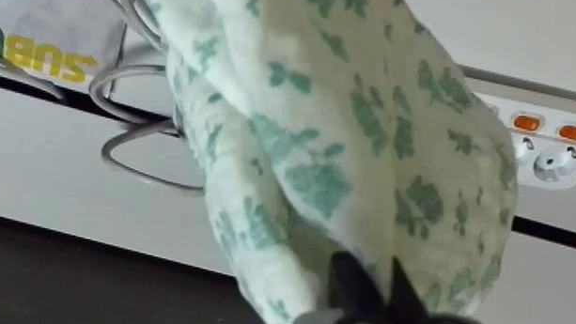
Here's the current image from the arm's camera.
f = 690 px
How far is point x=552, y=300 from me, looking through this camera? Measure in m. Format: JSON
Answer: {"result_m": 0.785}
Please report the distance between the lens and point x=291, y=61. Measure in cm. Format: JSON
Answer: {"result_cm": 16.2}
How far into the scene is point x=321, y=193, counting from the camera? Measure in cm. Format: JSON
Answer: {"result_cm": 15.9}
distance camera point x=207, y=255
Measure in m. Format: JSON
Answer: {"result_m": 0.750}
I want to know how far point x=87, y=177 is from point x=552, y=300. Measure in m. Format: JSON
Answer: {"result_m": 0.528}
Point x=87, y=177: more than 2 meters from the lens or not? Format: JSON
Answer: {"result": false}
